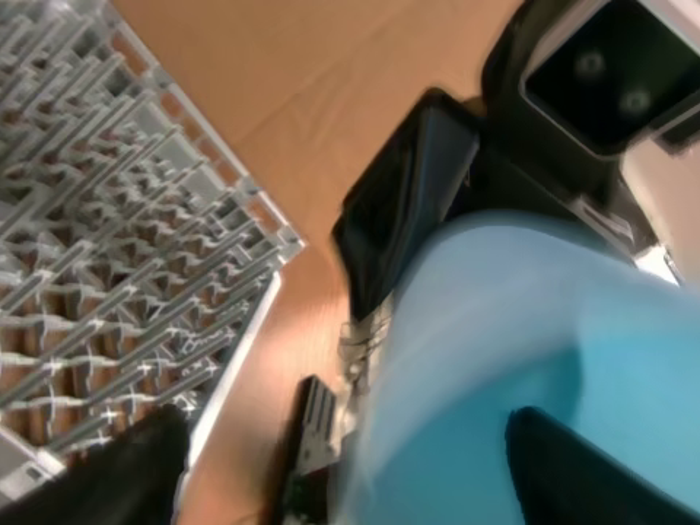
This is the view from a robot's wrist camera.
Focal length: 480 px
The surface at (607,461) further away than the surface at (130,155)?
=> No.
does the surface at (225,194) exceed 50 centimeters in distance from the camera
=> Yes.
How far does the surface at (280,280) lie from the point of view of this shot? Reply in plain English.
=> The depth of the surface at (280,280) is 82.3 centimeters.
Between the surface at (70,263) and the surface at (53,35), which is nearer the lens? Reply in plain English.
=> Of the surface at (70,263) and the surface at (53,35), the one nearer the lens is the surface at (70,263).
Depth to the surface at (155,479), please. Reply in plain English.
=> The surface at (155,479) is at a depth of 7.7 centimeters.
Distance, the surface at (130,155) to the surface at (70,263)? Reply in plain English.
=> distance from the surface at (130,155) to the surface at (70,263) is roughly 20.6 centimeters
